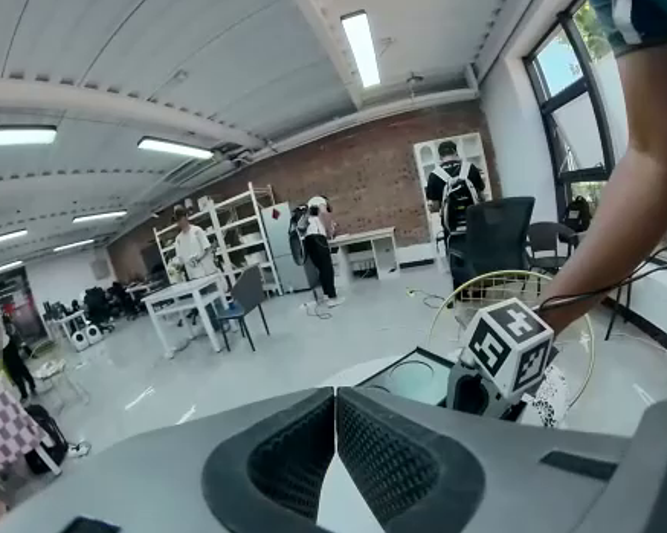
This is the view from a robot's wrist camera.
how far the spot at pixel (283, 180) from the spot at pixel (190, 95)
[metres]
3.58
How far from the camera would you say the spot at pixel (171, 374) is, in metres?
3.00
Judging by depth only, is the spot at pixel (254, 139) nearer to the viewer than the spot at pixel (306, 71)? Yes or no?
No.
